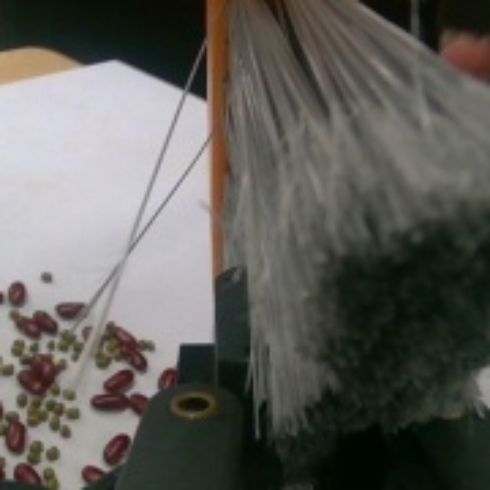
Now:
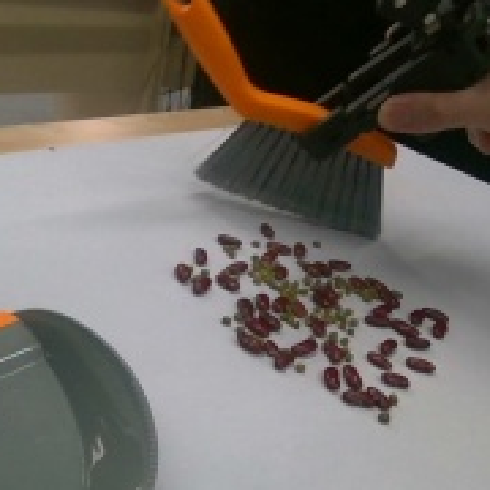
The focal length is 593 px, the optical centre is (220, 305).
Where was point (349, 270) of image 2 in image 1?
[85, 316]
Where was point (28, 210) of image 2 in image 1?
out of view
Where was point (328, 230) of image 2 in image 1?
[70, 245]
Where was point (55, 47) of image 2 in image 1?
out of view
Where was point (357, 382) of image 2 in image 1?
out of view
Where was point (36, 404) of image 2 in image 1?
out of view
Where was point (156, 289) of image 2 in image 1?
out of view
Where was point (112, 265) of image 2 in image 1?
out of view
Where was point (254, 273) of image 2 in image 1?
out of view
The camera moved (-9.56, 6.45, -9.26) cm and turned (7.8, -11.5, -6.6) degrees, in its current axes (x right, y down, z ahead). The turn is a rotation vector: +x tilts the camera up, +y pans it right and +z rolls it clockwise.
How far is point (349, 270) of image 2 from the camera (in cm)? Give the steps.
Same point in image 1: (85, 316)
Lens distortion: small
Without the rotation = (85, 316) rotated by (-7.8, 11.5, 6.6) degrees = (200, 388)
Disparity in x = 200 - 349 = -149 px
Pixels from centre = 200 - 220 = -20 px
Depth = (focal length · move right - pixels from centre · move ahead) / disparity = (593 · (-9.56) - (-20) · (-9.26)) / (-149) = (-5669.08 - 185.2) / (-149) = -5854.28 / (-149) = 39.3 cm
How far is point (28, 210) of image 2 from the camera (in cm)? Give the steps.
Same point in image 1: out of view, so can't triangulate
Depth ≈ 37.7 cm
